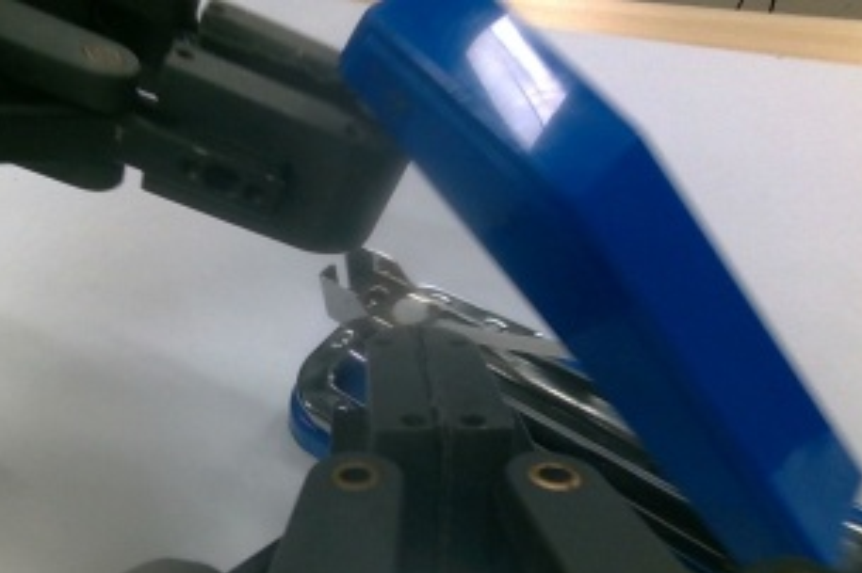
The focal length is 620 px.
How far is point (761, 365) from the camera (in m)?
0.093
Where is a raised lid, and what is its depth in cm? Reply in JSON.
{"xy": [611, 283], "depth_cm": 8.4}
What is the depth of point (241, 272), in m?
0.217
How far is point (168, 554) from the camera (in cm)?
14.8
